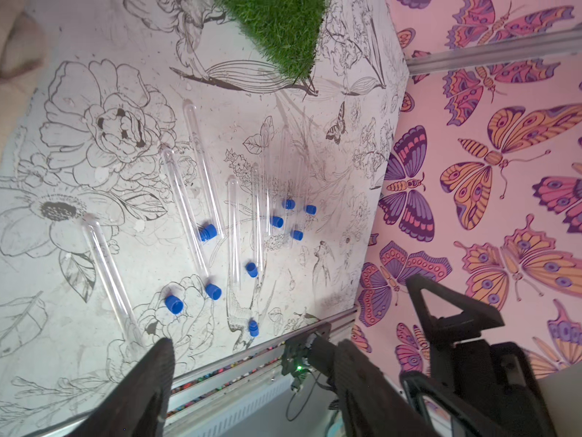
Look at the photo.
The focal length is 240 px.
**Question:** What's the camera depth reading for the spot at pixel (19,308)? (in millimeters) Leave out the unit.
**Answer:** 164

**Question:** What's the camera depth reading for the spot at pixel (92,384)? (in millimeters) Leave out the unit.
**Answer:** 219

**Question:** What's the camera depth reading for the spot at pixel (155,418)? (in millimeters) Leave out the unit.
**Answer:** 72

**Question:** What's the camera depth reading for the spot at pixel (92,397)? (in millimeters) Leave out the unit.
**Answer:** 221

